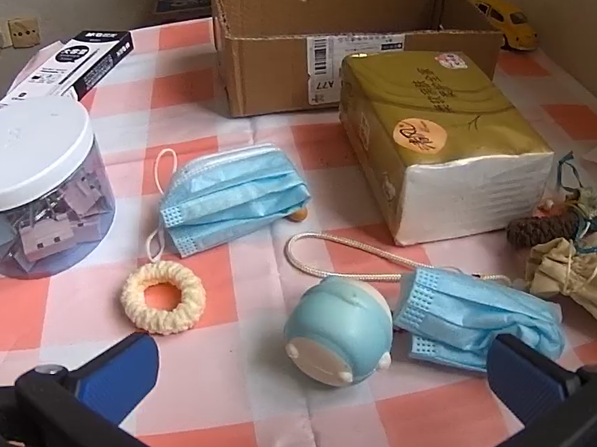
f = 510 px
To get the gold tissue pack seen at column 442, row 139 out of the picture by the shortest sideways route, do I slide it right or left?
right
If a box is put right beside the pale blue squishy toy seen at column 338, row 329 on its left-hand side in the picture, is it horizontally closer to the blue face mask seen at column 228, row 200 than the pale blue squishy toy seen at column 338, row 329 is?
yes
Which vertical edge of the picture, right or left, is furthest from the black-and-white pen box seen at column 76, row 65?
right
Suppose the image is rotated 180 degrees. Which of the pale blue squishy toy seen at column 338, row 329 or the blue face mask seen at column 228, row 200 would end up nearer the bottom edge?
the blue face mask
Sweeping the gripper from the image's left edge toward its right edge, which object does it meet first, the blue face mask seen at column 228, row 200 or the gold tissue pack seen at column 442, row 139?
the blue face mask
Would the black-and-white pen box seen at column 76, row 65 have to move rightward in the picture to reach its centre?
yes
